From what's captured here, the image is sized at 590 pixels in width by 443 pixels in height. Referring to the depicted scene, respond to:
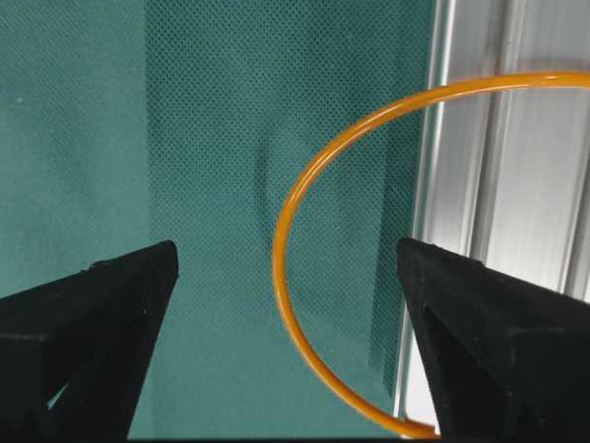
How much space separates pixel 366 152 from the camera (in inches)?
8.56

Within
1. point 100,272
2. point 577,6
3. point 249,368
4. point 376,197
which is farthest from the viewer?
point 249,368

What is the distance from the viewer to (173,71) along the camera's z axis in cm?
21.1

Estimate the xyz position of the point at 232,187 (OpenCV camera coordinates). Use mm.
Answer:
(-22, -12, 223)

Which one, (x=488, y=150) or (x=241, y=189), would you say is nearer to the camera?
(x=488, y=150)

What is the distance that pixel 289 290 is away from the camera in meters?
0.238

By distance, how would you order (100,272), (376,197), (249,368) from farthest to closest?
(249,368) → (376,197) → (100,272)

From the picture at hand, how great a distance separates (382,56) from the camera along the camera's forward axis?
0.676ft

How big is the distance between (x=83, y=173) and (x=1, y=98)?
0.037m

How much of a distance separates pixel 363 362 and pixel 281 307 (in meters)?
0.051

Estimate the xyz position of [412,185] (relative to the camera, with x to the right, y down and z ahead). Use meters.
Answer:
(0.041, -0.012, 0.219)

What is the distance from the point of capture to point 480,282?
0.114m

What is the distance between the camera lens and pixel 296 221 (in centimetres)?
22.8

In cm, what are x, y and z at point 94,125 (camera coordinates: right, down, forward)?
(-7.0, -3.3, 21.8)

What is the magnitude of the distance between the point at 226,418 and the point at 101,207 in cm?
10.9

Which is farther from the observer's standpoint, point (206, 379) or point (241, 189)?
point (206, 379)

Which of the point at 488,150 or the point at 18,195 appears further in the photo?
the point at 18,195

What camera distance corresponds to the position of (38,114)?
0.714 ft

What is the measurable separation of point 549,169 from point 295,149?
8.2 centimetres

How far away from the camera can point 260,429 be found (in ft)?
0.895

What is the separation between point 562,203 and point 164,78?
13.5cm

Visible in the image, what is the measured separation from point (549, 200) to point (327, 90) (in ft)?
0.260

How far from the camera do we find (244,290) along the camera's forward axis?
240 mm
